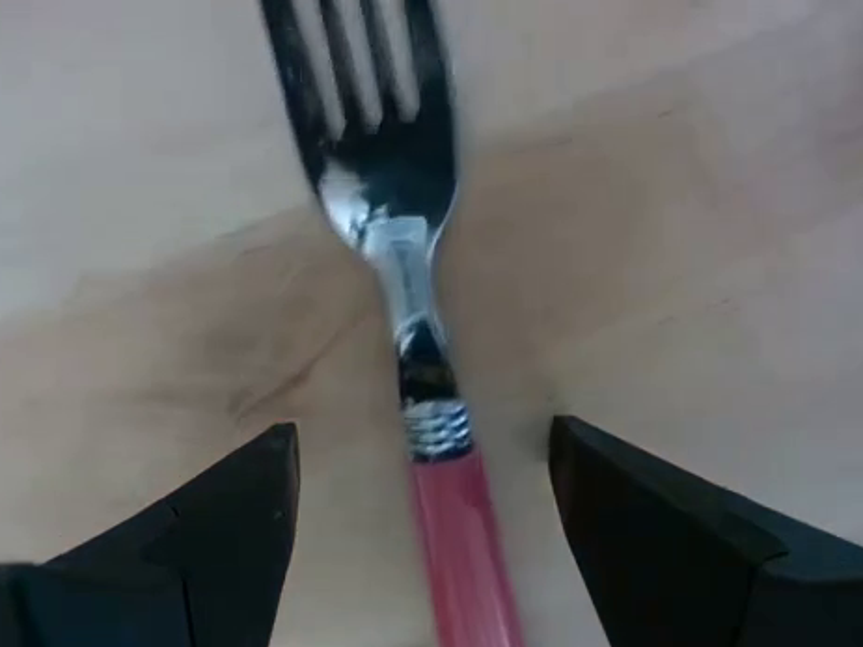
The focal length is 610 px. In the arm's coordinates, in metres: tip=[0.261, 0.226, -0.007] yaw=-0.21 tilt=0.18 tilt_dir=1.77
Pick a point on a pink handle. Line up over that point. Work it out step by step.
Pink handle: pixel (461, 550)
Going straight down, the gripper lands at: (421, 447)
Error right in the picture ≈ 0.008 m
Error up in the picture ≈ -0.018 m
Picture right, in the arm's axes = (cos(yaw), sin(yaw)) = (cos(-0.21), sin(-0.21)) = (0.978, -0.208)
Picture up, in the arm's axes = (-sin(yaw), cos(yaw)) = (0.208, 0.978)
Move = error right * picture right + error up * picture up = 0.008 * (0.978, -0.208) + (-0.018) * (0.208, 0.978) = (0.004, -0.019) m
New position = tip + move = (0.261, 0.226) + (0.004, -0.019) = (0.265, 0.207) m
Distance to move = sqrt(0.004^2 + (-0.019)^2) = 0.019 m
Lined up already (within 0.02 m)? 0.019 < 0.02, so yes
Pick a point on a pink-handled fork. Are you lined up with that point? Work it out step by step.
Pink-handled fork: pixel (420, 353)
Going straight down, the gripper lands at: (421, 447)
Error right in the picture ≈ -0.001 m
Error up in the picture ≈ 0.017 m
Picture right, in the arm's axes = (cos(yaw), sin(yaw)) = (cos(-0.21), sin(-0.21)) = (0.978, -0.208)
Picture up, in the arm's axes = (-sin(yaw), cos(yaw)) = (0.208, 0.978)
Move = error right * picture right + error up * picture up = -0.001 * (0.978, -0.208) + 0.017 * (0.208, 0.978) = (0.003, 0.017) m
New position = tip + move = (0.261, 0.226) + (0.003, 0.017) = (0.264, 0.243) m
Distance to move = sqrt(0.003^2 + 0.017^2) = 0.017 m
Lined up (within 0.02 m)? 0.017 < 0.02, so yes
